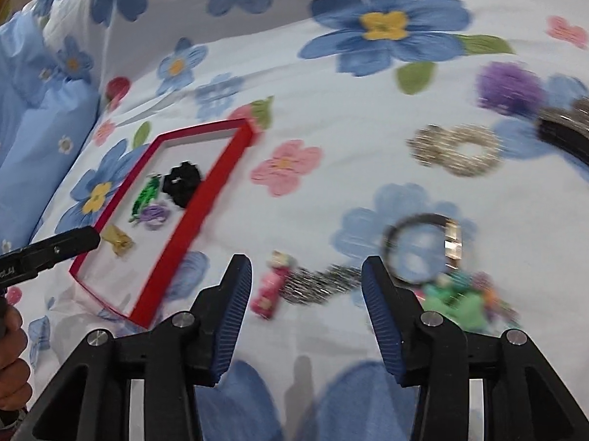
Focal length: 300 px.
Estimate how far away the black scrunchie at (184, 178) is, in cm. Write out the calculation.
True size ≈ 5.4 cm
Edges: (171, 199), (191, 163)
Size in the image = sqrt((191 - 171)^2 + (199 - 163)^2) = 41 px
Distance = focal length * true size / size in the image = 300 * 5.4 / 41 = 39.5 cm
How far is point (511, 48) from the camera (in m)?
0.31
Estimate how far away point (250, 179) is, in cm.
34.2
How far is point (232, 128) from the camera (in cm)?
41.7
